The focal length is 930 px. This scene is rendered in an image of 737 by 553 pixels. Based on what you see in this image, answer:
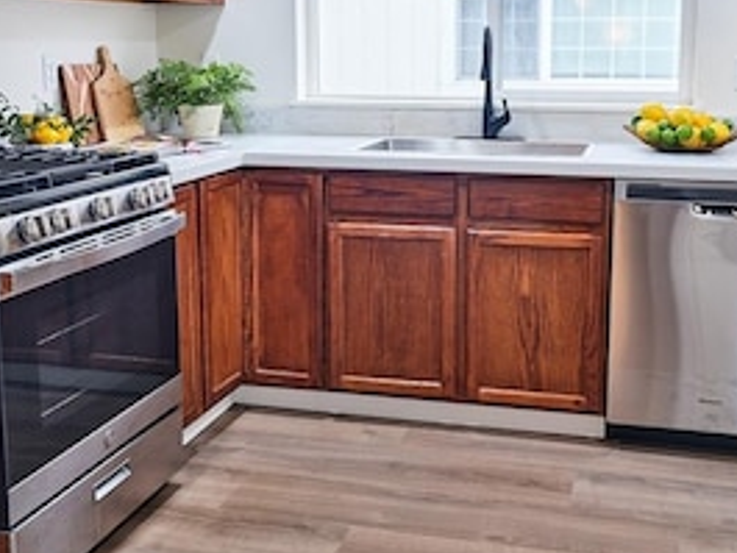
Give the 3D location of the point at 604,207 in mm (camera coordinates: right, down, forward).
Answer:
(747, -222, 2868)

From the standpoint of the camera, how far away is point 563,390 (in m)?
3.05

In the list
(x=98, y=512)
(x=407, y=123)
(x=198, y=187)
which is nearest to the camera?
(x=98, y=512)

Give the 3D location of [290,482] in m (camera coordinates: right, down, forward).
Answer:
(-0.22, 0.60, 2.82)

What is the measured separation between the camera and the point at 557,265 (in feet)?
9.71

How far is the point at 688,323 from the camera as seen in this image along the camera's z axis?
2.85 metres

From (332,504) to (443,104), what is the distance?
1.64 meters

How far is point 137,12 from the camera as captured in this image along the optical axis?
3682mm

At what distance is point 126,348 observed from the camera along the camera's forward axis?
97.3 inches

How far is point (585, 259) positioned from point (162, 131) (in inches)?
67.5

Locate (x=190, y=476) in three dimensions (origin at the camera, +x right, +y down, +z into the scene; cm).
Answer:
(-52, 59, 287)

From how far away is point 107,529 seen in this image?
2.42 meters

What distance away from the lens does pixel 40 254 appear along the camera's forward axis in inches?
80.5

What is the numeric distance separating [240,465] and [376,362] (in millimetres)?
581

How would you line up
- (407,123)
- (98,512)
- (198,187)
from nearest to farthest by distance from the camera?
(98,512)
(198,187)
(407,123)

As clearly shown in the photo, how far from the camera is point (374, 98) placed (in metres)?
3.72

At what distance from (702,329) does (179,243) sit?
162cm

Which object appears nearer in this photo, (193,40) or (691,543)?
(691,543)

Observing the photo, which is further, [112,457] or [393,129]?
[393,129]

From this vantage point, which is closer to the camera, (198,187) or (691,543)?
(691,543)

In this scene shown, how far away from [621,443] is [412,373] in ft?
2.36

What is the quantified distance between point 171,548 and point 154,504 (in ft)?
0.84

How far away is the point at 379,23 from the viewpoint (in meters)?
3.68
